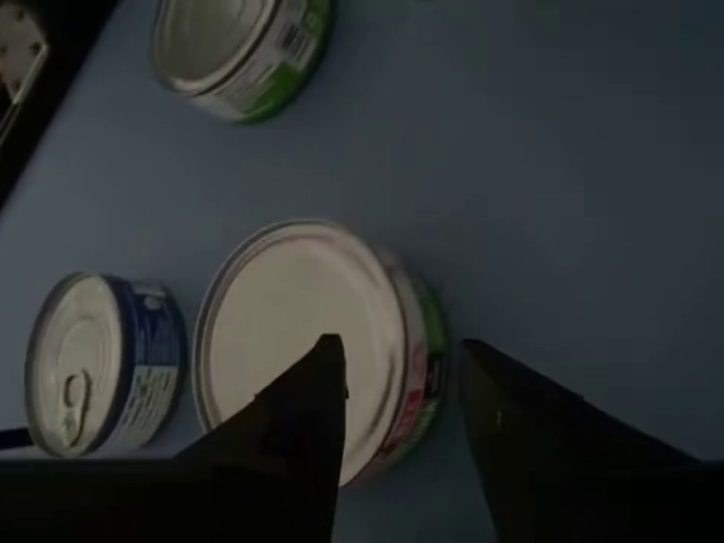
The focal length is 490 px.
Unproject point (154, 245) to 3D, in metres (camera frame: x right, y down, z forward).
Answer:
(-0.106, -0.014, 0.252)

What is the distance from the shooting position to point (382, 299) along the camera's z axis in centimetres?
13.3

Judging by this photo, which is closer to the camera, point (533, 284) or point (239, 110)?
point (533, 284)

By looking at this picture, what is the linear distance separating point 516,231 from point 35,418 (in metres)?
0.232

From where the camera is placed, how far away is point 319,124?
20.1 cm

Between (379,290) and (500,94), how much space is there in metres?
0.079

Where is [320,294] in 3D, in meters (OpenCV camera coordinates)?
(-0.012, 0.007, 0.146)

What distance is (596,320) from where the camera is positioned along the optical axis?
0.433ft

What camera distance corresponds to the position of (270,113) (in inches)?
8.48

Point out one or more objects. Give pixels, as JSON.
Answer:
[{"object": "green-labelled tin", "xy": [314, 340]}]

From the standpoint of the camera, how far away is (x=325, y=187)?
0.637 feet

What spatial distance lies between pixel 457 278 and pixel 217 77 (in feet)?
0.406

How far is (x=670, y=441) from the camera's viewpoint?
118mm

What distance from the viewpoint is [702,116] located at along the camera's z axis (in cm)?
12.6

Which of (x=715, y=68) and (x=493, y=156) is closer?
(x=715, y=68)

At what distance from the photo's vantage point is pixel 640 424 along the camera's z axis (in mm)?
122

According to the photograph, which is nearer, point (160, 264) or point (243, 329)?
point (243, 329)

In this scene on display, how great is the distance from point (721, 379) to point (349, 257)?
98 millimetres
